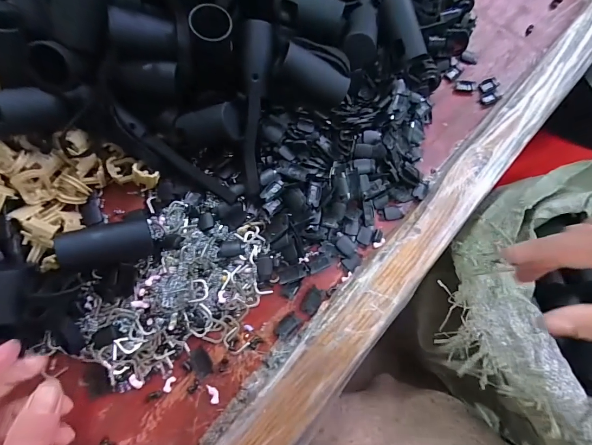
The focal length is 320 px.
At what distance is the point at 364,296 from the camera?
0.892 feet

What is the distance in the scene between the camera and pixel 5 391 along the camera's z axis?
19.1 cm

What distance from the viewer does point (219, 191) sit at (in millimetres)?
279

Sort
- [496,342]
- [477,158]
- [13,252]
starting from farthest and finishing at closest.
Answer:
[477,158] > [496,342] > [13,252]

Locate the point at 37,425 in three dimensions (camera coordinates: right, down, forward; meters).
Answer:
(-0.136, 0.106, 0.167)

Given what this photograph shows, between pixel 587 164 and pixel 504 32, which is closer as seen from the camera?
pixel 587 164

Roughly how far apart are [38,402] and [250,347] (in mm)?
139

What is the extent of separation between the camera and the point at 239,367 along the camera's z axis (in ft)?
0.862

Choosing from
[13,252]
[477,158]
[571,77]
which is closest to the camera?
[13,252]

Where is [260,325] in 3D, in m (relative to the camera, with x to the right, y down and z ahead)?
(-0.030, 0.088, 0.272)

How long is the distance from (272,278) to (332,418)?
136mm

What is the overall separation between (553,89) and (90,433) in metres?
0.539

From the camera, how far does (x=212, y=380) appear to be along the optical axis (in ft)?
0.841

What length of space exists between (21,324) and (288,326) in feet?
0.650

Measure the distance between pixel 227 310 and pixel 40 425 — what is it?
0.131 m

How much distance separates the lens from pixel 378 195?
0.300 m

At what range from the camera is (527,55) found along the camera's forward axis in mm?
370

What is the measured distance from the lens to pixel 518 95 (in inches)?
13.42

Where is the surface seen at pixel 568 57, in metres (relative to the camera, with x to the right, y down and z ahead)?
(0.307, -0.185, 0.358)

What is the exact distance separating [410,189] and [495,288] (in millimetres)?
120

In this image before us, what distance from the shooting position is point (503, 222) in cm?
29.0

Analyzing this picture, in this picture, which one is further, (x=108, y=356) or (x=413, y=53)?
(x=413, y=53)

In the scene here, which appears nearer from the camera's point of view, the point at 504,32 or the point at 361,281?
the point at 361,281
